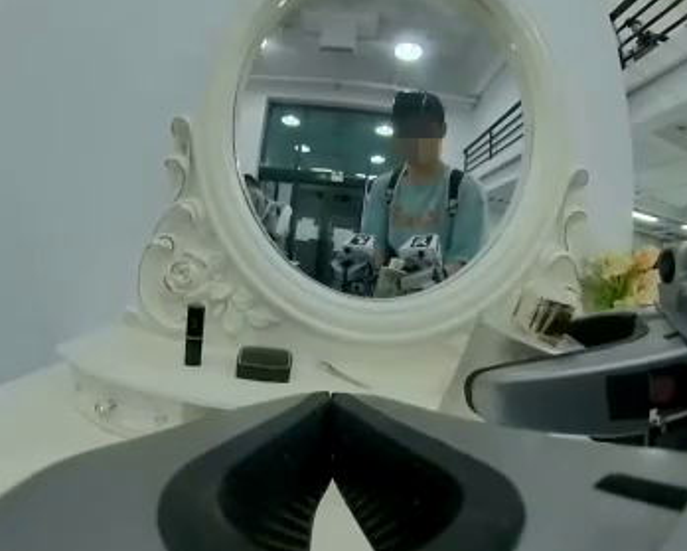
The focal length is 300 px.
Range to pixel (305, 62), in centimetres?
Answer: ~38.0 centimetres.
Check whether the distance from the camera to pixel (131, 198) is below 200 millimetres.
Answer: No.
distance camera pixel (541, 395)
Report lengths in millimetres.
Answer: ~97 millimetres.
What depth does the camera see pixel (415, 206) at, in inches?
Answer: ~16.1 inches.
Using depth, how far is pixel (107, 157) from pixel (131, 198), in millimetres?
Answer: ~95 millimetres.
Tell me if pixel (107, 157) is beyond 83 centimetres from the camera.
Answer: No.
